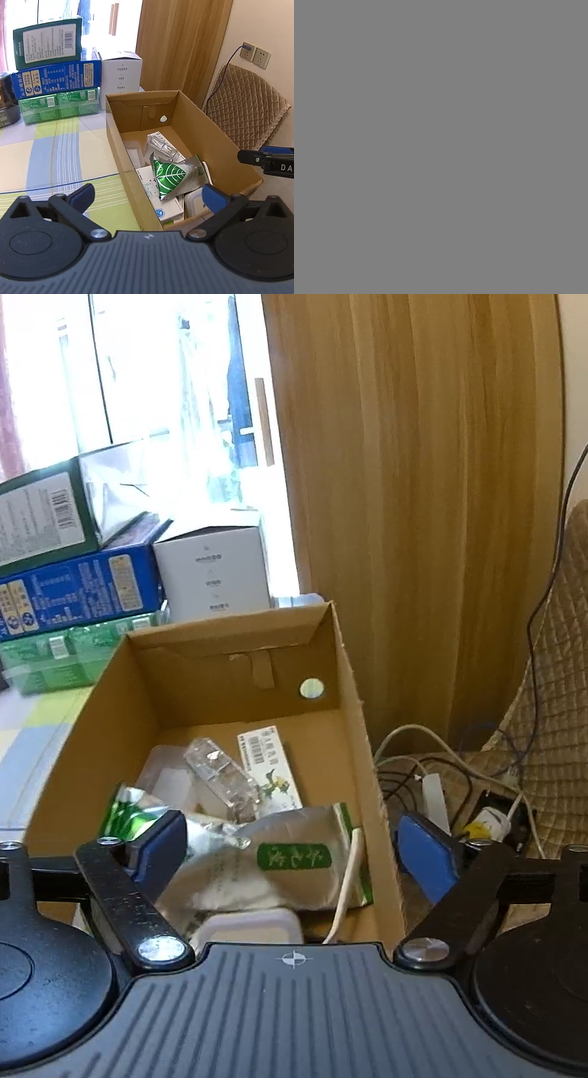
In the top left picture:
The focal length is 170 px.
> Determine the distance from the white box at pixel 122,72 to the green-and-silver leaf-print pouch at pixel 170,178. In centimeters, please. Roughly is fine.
It comes to 37 cm.
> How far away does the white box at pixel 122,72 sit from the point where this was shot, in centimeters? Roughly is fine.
It's roughly 49 cm from the lens.
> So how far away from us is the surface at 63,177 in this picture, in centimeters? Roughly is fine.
It's about 36 cm away.
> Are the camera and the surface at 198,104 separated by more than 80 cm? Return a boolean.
true
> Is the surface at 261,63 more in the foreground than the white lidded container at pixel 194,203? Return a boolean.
false
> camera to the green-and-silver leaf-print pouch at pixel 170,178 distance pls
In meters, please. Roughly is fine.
It's roughly 0.28 m from the lens.
